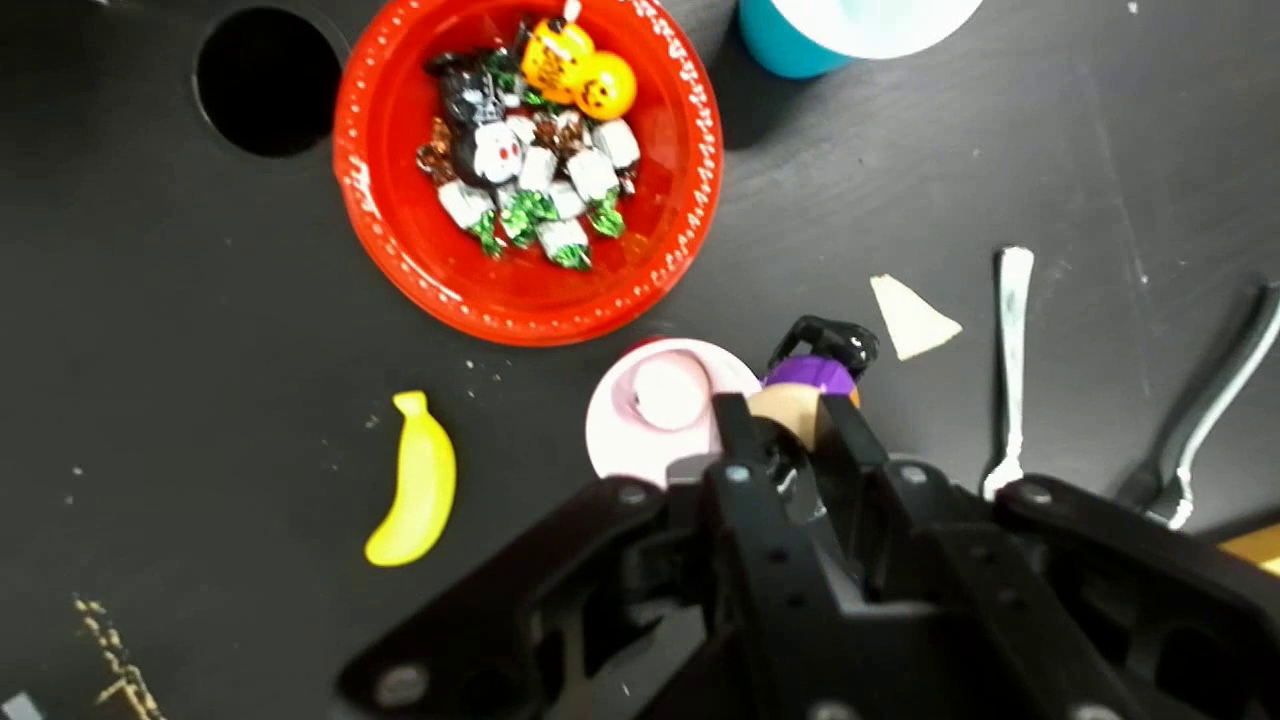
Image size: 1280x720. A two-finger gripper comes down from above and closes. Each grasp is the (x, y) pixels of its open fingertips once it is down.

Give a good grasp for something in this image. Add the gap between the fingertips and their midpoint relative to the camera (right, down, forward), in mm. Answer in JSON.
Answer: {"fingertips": [[385, 469], [477, 488]], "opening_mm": 50, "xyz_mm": [-116, 64, 401]}

